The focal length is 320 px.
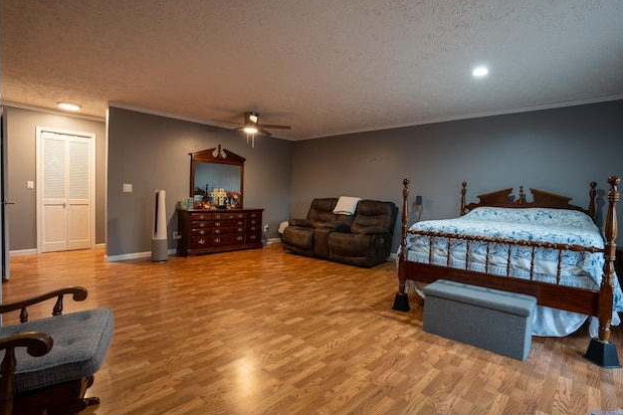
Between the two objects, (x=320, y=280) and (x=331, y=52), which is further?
(x=320, y=280)

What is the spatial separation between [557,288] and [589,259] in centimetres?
31

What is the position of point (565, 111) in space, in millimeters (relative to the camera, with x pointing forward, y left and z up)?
(4187, -3323, 1264)

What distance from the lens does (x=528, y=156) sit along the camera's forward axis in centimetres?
446

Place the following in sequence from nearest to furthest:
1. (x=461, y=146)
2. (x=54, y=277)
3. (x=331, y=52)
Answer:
(x=331, y=52) → (x=54, y=277) → (x=461, y=146)

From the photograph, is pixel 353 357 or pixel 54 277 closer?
pixel 353 357

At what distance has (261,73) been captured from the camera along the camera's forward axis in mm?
3400

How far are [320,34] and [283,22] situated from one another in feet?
1.03

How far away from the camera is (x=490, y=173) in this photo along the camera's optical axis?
4.77 metres

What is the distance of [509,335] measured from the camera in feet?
7.65

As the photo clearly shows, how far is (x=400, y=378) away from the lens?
202 centimetres

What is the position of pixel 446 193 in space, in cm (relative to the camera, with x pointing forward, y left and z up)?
(519, -220, 23)

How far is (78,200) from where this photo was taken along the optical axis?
578cm

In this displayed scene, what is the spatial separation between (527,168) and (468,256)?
236 cm

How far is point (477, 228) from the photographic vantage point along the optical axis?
3.11m

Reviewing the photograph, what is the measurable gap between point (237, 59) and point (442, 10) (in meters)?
1.83

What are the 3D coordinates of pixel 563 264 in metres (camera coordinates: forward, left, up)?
(2.55, -2.01, -0.46)

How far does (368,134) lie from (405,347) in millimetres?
4497

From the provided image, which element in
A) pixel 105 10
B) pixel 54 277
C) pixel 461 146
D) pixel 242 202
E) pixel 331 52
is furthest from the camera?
pixel 242 202

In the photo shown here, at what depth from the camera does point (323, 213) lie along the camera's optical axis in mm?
6465

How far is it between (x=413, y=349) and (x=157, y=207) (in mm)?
4316

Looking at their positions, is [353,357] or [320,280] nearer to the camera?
[353,357]

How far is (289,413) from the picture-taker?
1.67m
